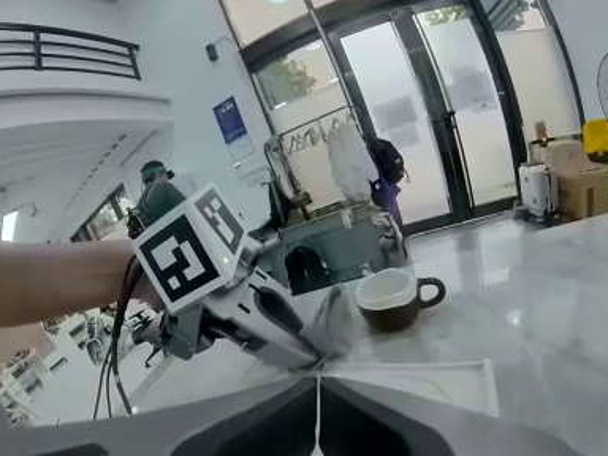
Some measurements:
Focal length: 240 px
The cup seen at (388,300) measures 9.8 cm across.
